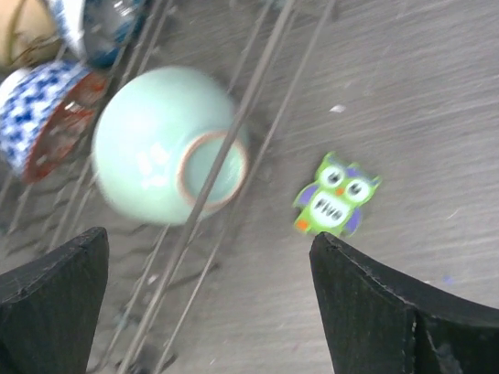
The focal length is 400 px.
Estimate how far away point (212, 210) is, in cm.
26.8
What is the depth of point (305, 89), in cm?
35.4
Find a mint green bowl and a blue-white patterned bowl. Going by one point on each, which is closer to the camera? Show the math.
Mint green bowl: at (166, 118), depth ≈ 25.9 cm
Blue-white patterned bowl: at (48, 112), depth ≈ 29.7 cm
Depths: 25.9 < 29.7
Closer: mint green bowl
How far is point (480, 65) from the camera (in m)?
0.310
